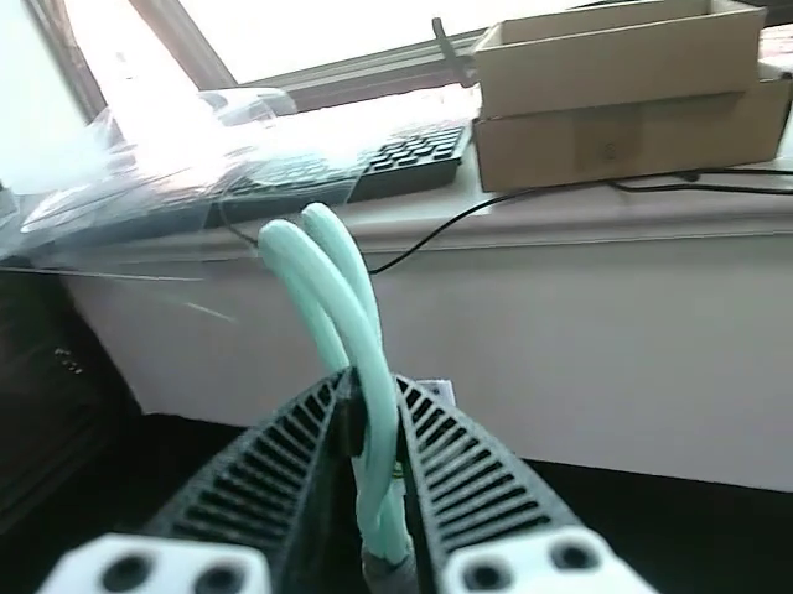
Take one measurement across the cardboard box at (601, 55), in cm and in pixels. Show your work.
Real span ≈ 14.5 cm
Edge pixels: (477, 69), (758, 38)
Apparent span = √((758 − 477)² + (69 − 38)²) = 283 px
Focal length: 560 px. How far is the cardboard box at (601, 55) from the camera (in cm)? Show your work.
Depth = focal length × real span ÷ apparent span = 560 × 14.5 ÷ 283 = 28.7 cm
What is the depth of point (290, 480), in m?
0.10
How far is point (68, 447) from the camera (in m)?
0.65
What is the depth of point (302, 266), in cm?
12.0
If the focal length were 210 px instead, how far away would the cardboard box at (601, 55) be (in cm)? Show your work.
Depth = focal length × real span ÷ apparent span = 210 × 14.5 ÷ 283 = 10.8 cm
